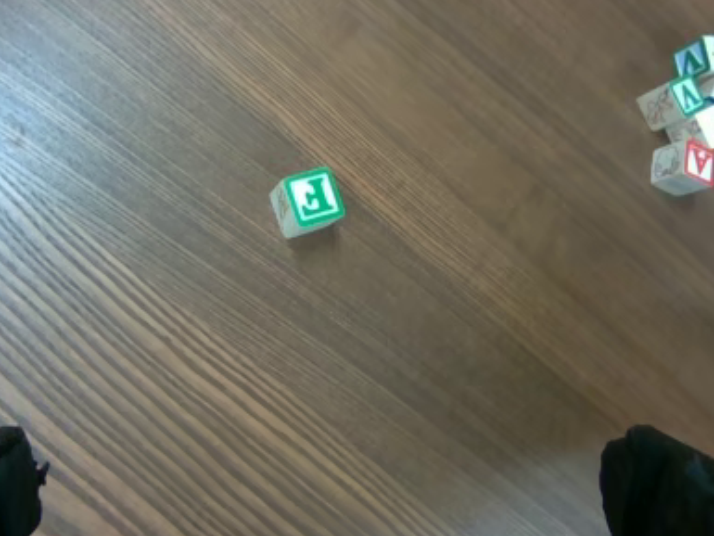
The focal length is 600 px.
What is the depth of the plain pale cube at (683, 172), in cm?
44.4
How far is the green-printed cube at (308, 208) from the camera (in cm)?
33.2
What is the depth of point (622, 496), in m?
0.095
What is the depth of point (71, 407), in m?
0.302
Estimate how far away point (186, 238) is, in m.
0.337
